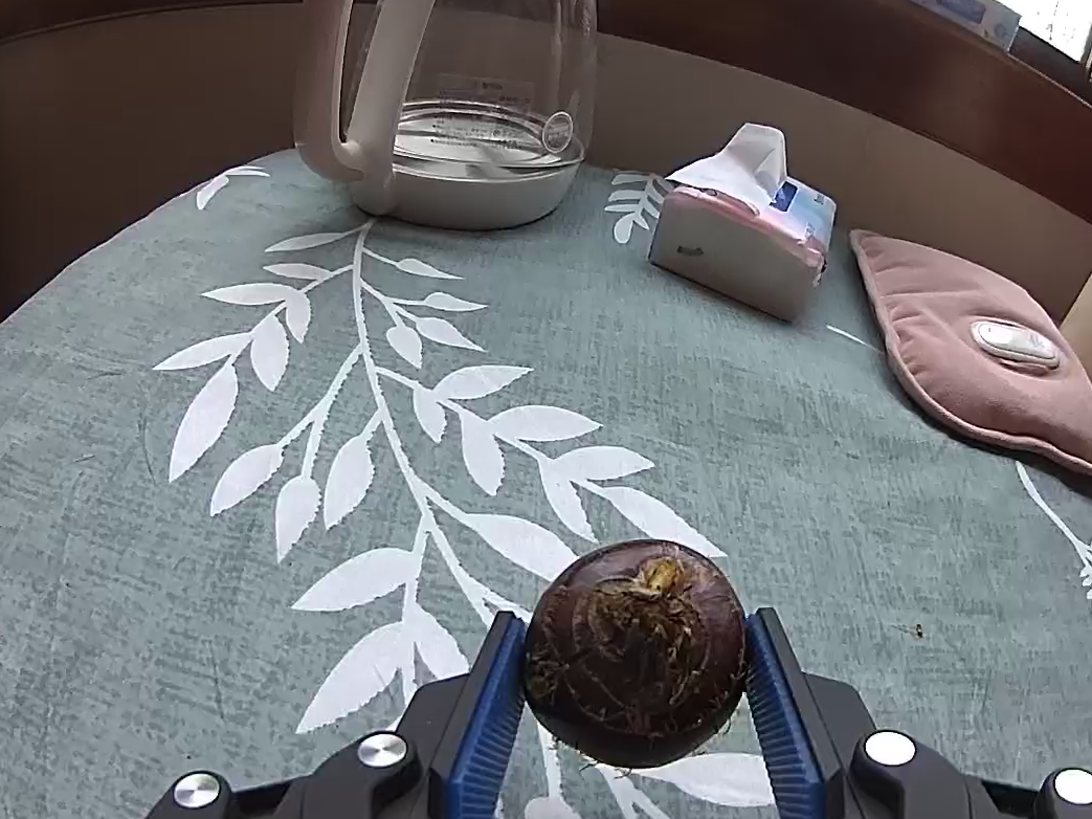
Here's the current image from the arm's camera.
[request] Guess how far the dark purple-brown round fruit located at (x=639, y=633) is from the lens.
[reply] ~10.5 cm
[request] Compared to 1.6 cm, is the dark purple-brown round fruit located at (x=639, y=633) wider?
[reply] yes
